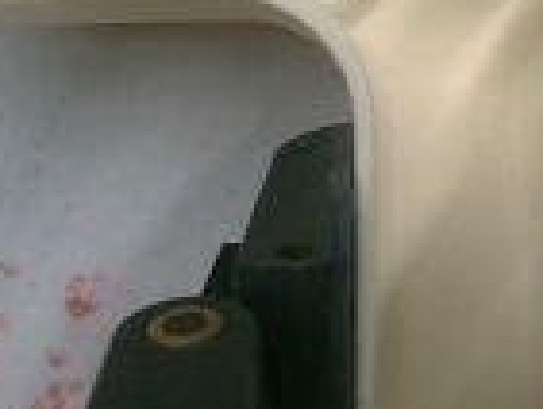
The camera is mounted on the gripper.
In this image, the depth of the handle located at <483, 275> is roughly 3.8 inches.
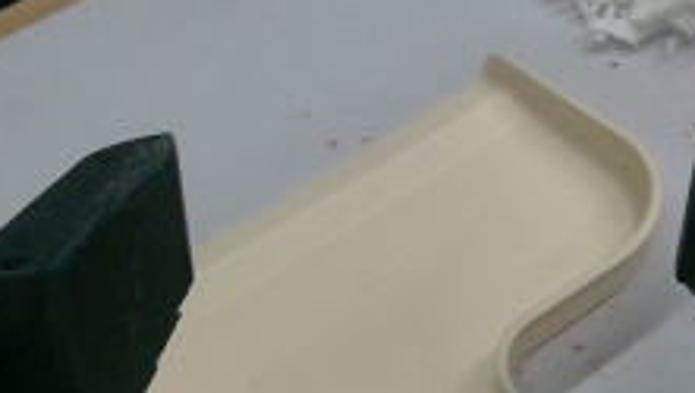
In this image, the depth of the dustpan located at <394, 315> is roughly 7.7 inches.
